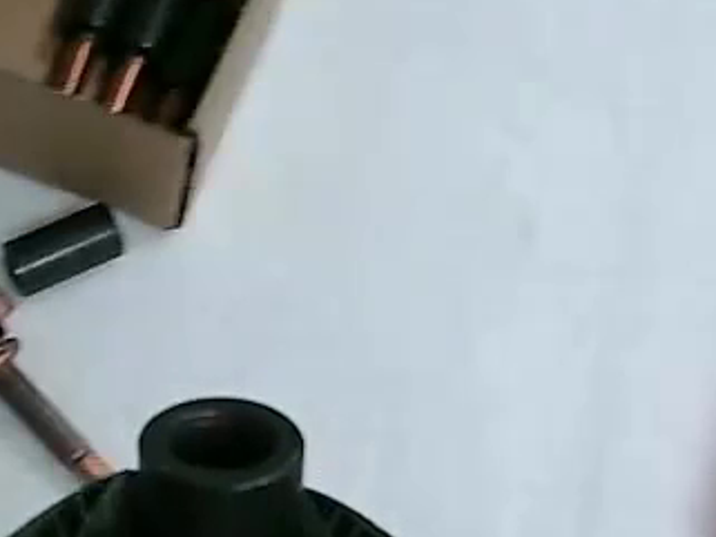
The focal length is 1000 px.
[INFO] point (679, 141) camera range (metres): 0.382
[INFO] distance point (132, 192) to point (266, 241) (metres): 0.046
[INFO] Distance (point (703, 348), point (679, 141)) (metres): 0.080
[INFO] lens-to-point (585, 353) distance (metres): 0.336
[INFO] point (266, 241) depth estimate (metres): 0.327
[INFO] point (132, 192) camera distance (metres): 0.309
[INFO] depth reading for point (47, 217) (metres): 0.313
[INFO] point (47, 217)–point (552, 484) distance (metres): 0.178
